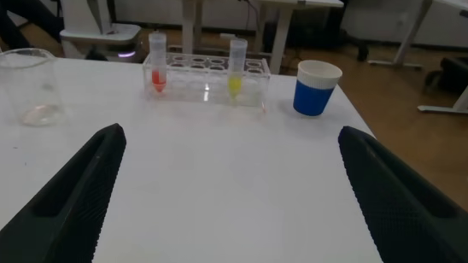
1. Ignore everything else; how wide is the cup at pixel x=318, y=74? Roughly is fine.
6cm
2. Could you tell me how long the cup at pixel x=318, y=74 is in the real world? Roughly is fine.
10cm
